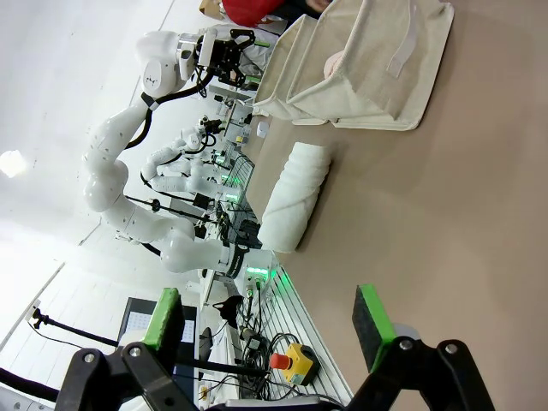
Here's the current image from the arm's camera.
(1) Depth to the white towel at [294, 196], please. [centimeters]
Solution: Roughly 56 centimeters
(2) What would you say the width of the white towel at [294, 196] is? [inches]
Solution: Roughly 3 inches
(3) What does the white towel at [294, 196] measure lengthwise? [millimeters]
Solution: Roughly 211 millimeters
